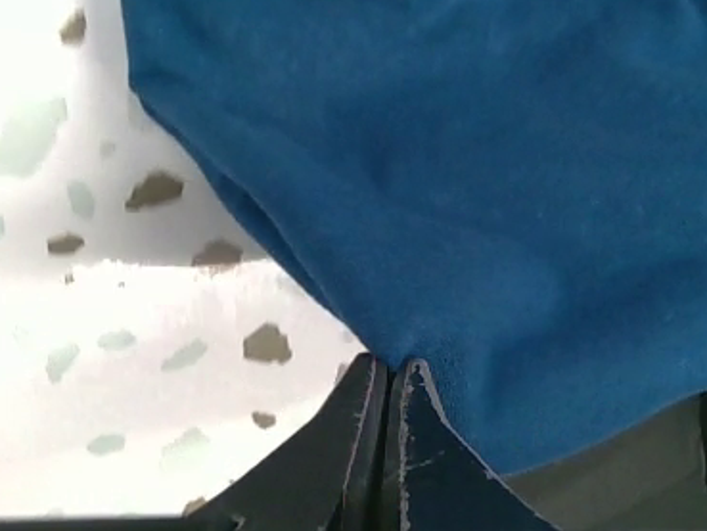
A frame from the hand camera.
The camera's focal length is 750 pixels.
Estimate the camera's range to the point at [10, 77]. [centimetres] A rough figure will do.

about 22 cm

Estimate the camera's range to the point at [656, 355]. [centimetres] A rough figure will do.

about 18 cm

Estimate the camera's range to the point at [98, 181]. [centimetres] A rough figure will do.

about 24 cm

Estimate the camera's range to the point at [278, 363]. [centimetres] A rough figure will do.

about 28 cm

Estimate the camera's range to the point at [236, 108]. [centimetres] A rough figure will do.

about 23 cm

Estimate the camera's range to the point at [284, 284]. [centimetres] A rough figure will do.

about 28 cm

